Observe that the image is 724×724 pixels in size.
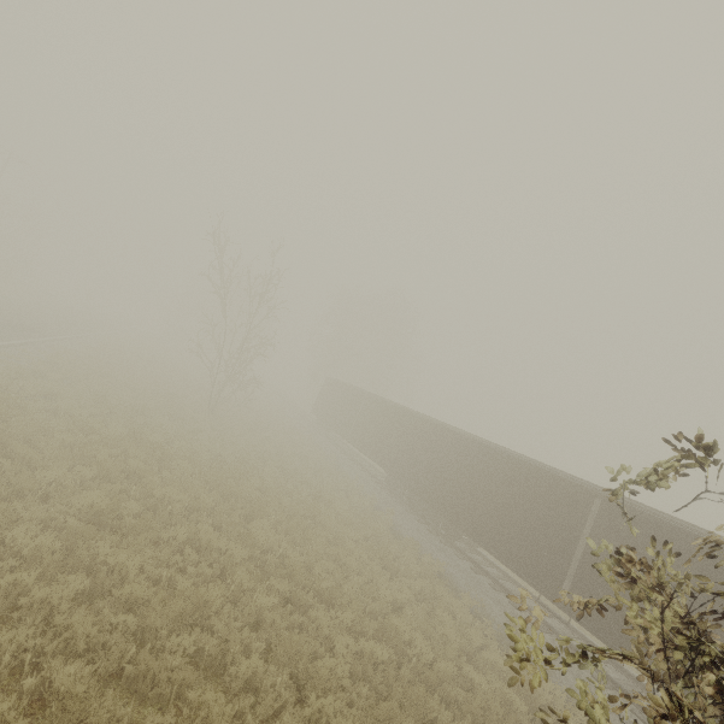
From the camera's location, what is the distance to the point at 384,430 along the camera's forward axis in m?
24.1

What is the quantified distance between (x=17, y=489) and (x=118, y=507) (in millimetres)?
1959

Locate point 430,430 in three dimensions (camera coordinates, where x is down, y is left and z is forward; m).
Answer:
(3.65, -3.64, 20.33)

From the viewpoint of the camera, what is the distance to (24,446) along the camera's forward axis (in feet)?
31.4

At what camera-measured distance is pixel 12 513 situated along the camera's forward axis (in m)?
7.78

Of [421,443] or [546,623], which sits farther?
[421,443]

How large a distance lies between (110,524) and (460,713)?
849 cm

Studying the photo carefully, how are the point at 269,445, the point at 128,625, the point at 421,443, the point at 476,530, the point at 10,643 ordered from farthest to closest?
1. the point at 269,445
2. the point at 421,443
3. the point at 476,530
4. the point at 128,625
5. the point at 10,643

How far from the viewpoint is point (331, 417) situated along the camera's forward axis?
3156cm

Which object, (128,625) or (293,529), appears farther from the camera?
(293,529)

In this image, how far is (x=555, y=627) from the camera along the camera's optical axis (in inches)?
519

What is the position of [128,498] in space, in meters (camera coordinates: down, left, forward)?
(3.55, 6.06, 10.20)

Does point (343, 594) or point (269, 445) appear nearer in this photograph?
point (343, 594)

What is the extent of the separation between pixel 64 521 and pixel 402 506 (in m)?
15.9

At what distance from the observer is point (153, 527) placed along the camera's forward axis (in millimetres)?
9613

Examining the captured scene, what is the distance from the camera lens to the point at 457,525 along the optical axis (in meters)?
16.3

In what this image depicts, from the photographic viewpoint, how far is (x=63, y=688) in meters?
4.44

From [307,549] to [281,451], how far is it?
1100 cm

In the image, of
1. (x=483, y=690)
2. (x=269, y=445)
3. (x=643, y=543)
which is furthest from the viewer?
(x=269, y=445)

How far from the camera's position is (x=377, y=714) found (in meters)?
6.49
